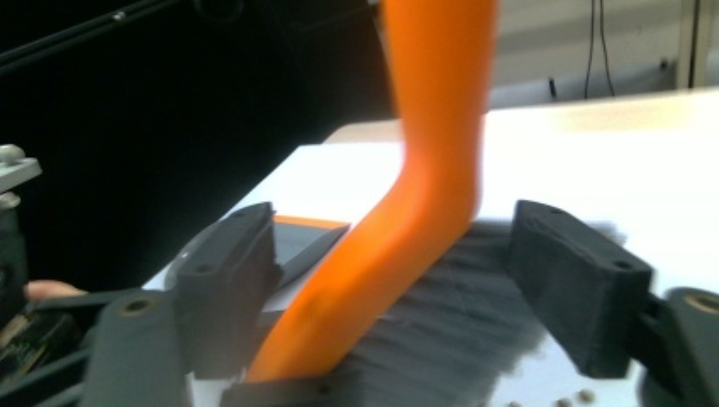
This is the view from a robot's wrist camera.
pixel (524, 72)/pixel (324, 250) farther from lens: Pixel (524, 72).
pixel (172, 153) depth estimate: 110 cm.
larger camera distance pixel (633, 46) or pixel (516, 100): Pixel (516, 100).
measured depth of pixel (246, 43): 127 cm.
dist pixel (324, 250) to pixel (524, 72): 128 cm.
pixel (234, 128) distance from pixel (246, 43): 30 cm.
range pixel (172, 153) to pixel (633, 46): 145 cm.
